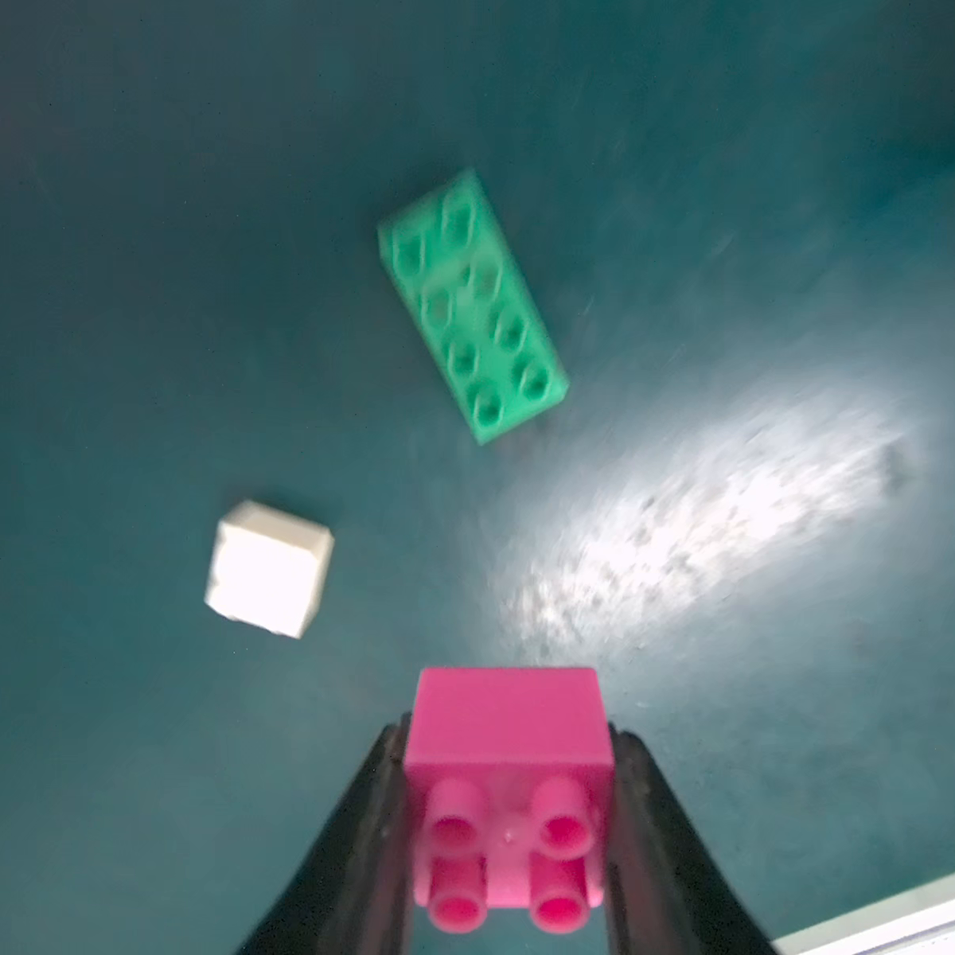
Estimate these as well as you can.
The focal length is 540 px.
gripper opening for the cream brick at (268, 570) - 3.9 cm
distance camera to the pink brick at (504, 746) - 8.0 cm
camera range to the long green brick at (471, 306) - 16.2 cm
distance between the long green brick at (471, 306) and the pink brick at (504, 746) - 11.8 cm
